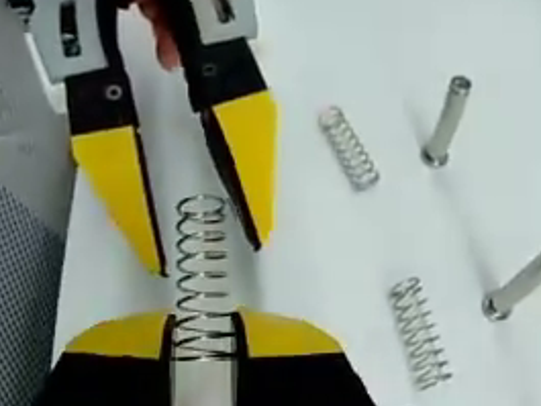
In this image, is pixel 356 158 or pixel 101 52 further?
pixel 356 158

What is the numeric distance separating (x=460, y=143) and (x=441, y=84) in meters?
0.053

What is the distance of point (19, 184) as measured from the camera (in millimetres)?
222

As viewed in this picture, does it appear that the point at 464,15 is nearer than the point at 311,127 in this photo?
No

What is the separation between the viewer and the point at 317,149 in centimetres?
24.7

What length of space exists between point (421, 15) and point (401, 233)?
206 mm

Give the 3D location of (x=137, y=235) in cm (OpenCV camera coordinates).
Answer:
(-4.0, 1.1, 12.9)

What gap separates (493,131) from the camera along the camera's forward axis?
25.1 centimetres

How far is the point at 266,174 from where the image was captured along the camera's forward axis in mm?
138

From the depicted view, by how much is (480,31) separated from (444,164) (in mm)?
153

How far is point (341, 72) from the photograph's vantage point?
0.283 m

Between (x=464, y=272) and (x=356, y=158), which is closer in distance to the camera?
(x=464, y=272)

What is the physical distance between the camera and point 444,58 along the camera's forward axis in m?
0.290

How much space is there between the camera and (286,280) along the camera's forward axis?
20.4cm

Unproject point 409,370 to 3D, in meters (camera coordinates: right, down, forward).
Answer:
(0.064, 0.076, 0.178)

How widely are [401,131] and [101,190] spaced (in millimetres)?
188

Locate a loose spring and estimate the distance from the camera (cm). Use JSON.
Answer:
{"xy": [415, 331], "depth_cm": 18.8}

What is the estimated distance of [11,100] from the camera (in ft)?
0.731
